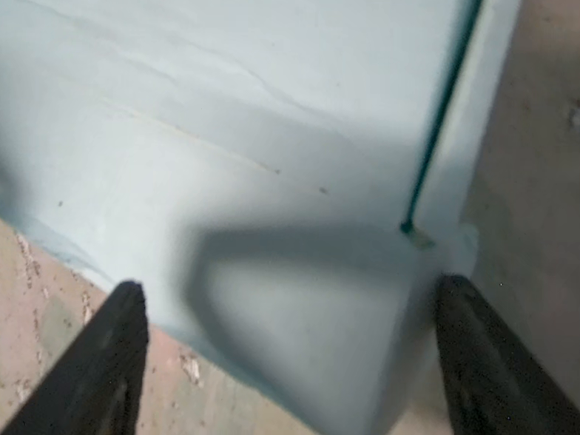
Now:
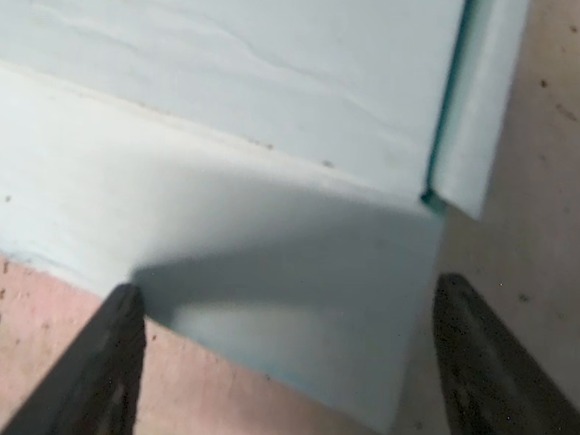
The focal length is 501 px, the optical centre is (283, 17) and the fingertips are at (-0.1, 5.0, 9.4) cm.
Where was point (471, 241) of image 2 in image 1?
[577, 169]
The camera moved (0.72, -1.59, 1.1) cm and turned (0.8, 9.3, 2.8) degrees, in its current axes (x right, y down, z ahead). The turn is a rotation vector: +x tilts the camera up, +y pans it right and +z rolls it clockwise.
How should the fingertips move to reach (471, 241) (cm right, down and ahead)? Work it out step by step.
In image 1: (577, 169)
Lens distortion: small
Without the rotation = (577, 169) rotated by (-0.8, -9.3, -2.8) degrees = (484, 153)
Disparity in y = 153 - 241 = -88 px
Pixels from centre = 153 - 17 = 136 px
Depth = (focal length * move down - pixels from centre * move ahead) / disparity = (501 * (-1.59) - 136 * 1.1) / (-88) = (-796.59 - 149.6) / (-88) = -946.19 / (-88) = 10.8 cm
Right of the camera ~ 4.0 cm
Down from the camera ~ 4.5 cm
From the fingertips = (right, down, depth) - fingertips = (4.0, 4.5, 10.8) - (-0.1, 5.0, 9.4) = (4.1, -0.5, 1.4) cm
Is that point where the fingertips would close? maybe
